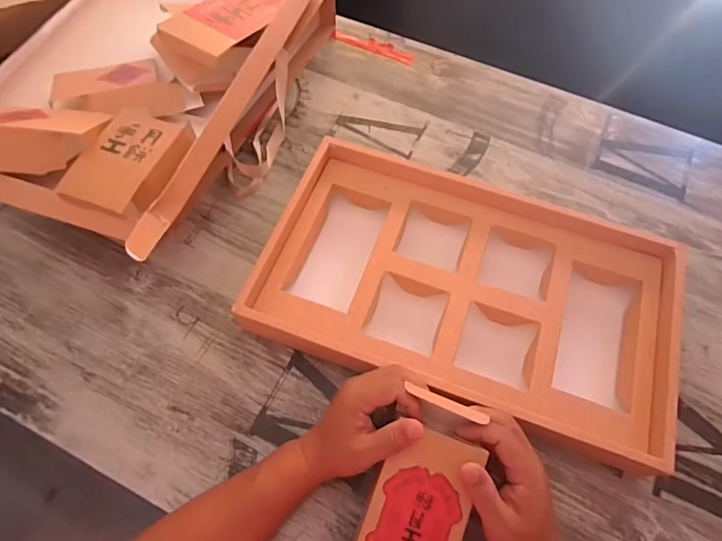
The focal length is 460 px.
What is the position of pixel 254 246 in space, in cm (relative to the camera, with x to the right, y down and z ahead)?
(-14.4, -3.3, 61.8)

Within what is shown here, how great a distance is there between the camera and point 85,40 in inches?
27.18

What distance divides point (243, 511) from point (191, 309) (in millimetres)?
258

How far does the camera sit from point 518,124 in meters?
0.728

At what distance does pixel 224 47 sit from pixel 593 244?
53.0cm

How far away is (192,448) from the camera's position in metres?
0.500

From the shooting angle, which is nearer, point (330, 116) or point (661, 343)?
point (661, 343)

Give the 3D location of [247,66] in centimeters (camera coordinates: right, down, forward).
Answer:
(-15.2, -27.3, 61.0)

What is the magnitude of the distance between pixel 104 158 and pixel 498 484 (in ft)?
1.754

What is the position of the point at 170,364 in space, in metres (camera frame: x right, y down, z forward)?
(-0.226, 0.111, 0.540)

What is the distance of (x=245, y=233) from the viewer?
62.8cm

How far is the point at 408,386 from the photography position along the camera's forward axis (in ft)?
1.402

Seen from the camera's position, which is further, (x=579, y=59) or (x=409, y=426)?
(x=579, y=59)

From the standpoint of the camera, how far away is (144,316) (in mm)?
567

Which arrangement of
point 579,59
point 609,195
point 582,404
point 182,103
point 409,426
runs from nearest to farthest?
point 409,426
point 582,404
point 182,103
point 609,195
point 579,59

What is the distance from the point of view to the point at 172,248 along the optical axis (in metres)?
0.610

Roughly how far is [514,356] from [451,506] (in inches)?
7.71

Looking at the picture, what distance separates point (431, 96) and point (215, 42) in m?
0.352

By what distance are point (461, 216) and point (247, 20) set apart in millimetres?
395

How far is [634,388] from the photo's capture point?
0.508 m

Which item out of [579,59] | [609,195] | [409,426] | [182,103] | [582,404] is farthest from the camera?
[579,59]

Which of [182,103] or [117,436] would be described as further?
[182,103]

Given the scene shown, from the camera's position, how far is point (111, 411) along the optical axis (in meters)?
0.513
